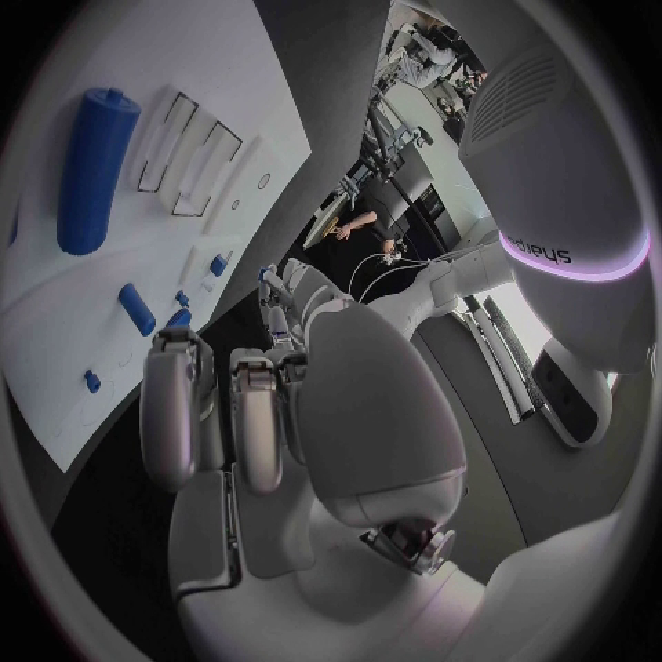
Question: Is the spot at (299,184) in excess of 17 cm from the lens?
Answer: yep

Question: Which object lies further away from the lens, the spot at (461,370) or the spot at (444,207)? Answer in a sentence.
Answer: The spot at (444,207) is further away.

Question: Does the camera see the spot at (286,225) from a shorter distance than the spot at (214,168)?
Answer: nope

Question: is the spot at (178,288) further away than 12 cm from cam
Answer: yep

